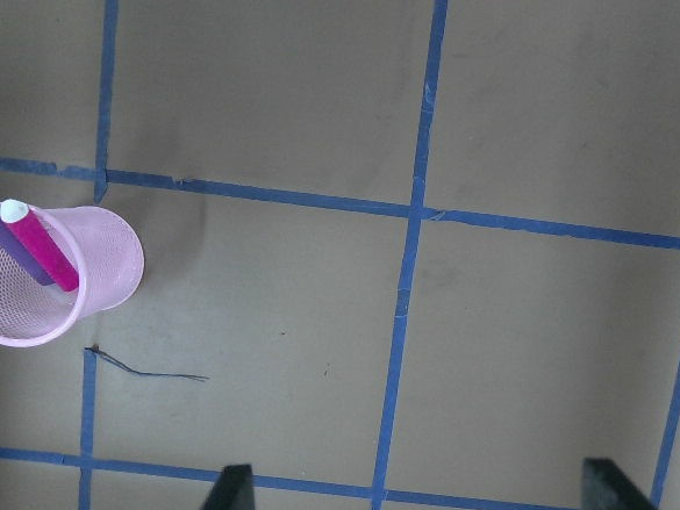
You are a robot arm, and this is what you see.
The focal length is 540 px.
the cup located at (99, 272) offset left or right of the gripper: 19 cm left
end effector to the cup located at (99, 272) axial: 19 cm
Wrist image vertical direction from the gripper's centerline for the cup located at (99, 272): Up
